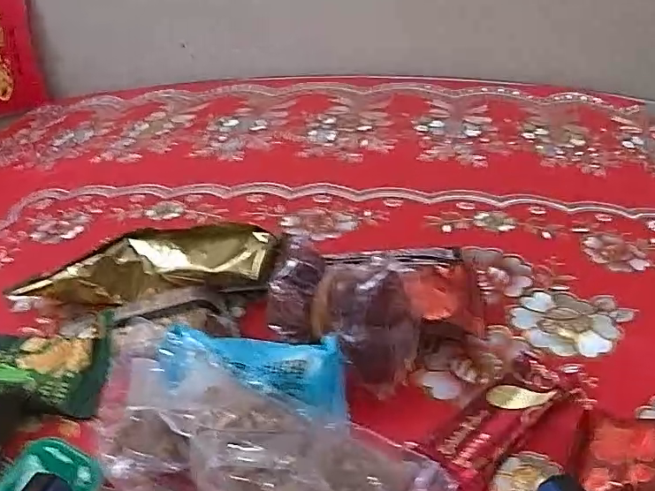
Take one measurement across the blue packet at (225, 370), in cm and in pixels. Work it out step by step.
Physical span ≈ 7.7 cm
Edge pixels: (157, 366), (344, 379)
Span in pixels = √((344 - 157)² + (379 - 366)²) = 187 px
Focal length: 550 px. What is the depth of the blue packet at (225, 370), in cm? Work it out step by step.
Depth = focal length × physical span / span in pixels = 550 × 7.7 / 187 = 22.6 cm
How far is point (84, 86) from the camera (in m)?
0.70
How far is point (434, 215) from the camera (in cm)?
36.1
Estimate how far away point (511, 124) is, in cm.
48.6
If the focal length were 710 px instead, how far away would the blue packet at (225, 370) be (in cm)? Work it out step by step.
Depth = focal length × physical span / span in pixels = 710 × 7.7 / 187 = 29.2 cm
